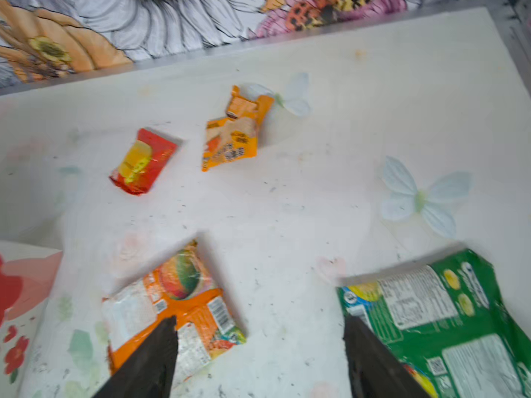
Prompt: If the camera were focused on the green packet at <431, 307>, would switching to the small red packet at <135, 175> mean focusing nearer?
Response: no

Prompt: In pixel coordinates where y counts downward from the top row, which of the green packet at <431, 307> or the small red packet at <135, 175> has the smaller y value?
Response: the small red packet

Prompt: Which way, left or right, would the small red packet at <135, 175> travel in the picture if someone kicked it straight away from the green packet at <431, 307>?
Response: left

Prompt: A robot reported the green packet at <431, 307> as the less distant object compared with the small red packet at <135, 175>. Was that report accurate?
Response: yes

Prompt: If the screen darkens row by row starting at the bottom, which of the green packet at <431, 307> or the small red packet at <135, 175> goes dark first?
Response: the green packet

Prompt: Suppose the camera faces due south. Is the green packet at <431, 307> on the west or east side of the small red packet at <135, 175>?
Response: west

